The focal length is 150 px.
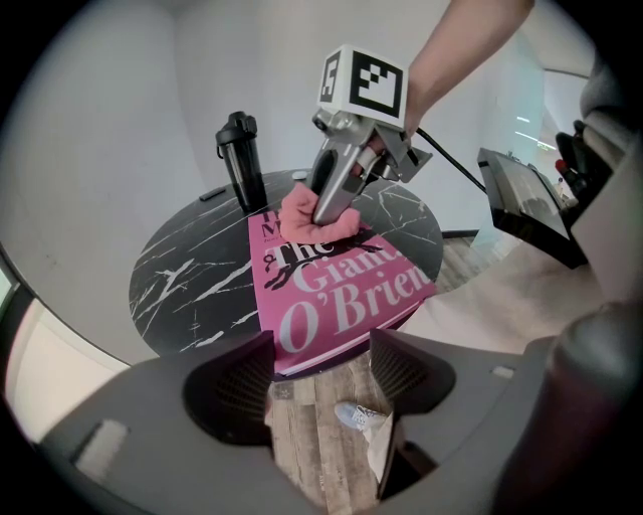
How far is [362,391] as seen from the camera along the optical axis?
1.878 feet

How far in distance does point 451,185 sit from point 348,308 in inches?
57.28

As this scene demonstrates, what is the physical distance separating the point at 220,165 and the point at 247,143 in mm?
765

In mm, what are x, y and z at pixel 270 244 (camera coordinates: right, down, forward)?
(-64, -15, 188)

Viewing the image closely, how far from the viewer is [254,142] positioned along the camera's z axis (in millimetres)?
264

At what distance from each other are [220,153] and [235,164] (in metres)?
0.054

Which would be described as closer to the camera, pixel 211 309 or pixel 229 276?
pixel 211 309

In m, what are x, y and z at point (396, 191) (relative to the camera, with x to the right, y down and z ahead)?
(0.217, -0.186, 0.389)

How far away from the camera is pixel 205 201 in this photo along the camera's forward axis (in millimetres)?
455

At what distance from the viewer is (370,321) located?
11.0 centimetres

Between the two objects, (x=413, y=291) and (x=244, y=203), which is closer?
(x=413, y=291)

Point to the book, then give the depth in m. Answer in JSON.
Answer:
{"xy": [342, 292], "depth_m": 0.131}

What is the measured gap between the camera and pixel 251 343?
0.065m

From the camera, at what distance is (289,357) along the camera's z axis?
93 mm

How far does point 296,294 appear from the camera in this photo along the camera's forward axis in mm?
132

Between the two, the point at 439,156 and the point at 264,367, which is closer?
the point at 264,367

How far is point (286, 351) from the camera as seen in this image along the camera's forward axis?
0.096 meters

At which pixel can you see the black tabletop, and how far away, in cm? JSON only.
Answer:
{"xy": [192, 282], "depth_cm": 18.5}

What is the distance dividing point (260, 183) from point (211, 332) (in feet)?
1.054
